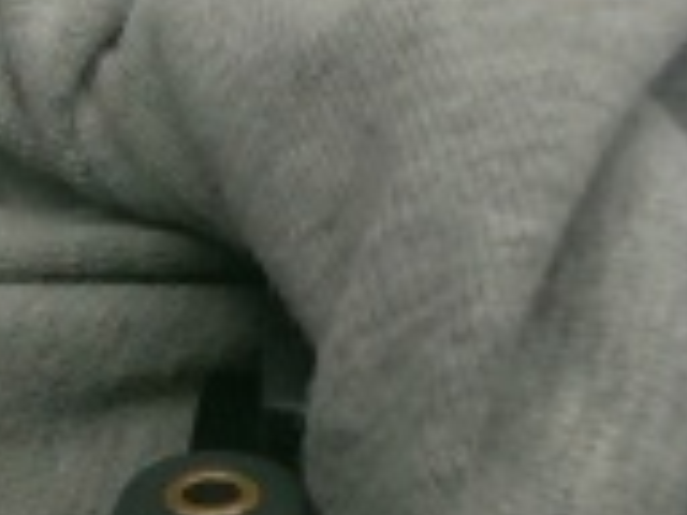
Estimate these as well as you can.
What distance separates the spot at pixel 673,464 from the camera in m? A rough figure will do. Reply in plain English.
The spot at pixel 673,464 lies at roughly 0.08 metres from the camera.
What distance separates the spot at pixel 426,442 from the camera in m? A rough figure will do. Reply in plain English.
The spot at pixel 426,442 lies at roughly 0.07 metres from the camera.
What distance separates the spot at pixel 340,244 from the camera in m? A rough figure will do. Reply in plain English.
The spot at pixel 340,244 lies at roughly 0.08 metres from the camera.
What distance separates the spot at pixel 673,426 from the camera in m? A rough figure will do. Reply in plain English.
The spot at pixel 673,426 lies at roughly 0.08 metres from the camera.
